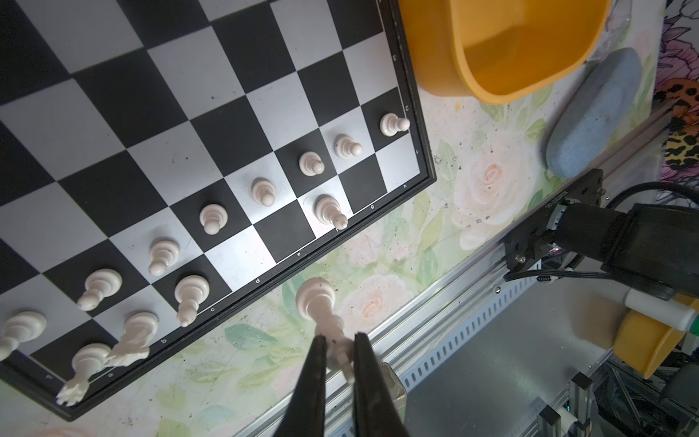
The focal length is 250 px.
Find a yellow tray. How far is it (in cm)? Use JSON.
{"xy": [489, 49], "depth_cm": 23.4}
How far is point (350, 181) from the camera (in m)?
0.195
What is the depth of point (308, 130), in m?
0.171
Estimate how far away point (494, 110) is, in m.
0.264
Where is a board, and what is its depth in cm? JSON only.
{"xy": [161, 102], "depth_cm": 13.7}
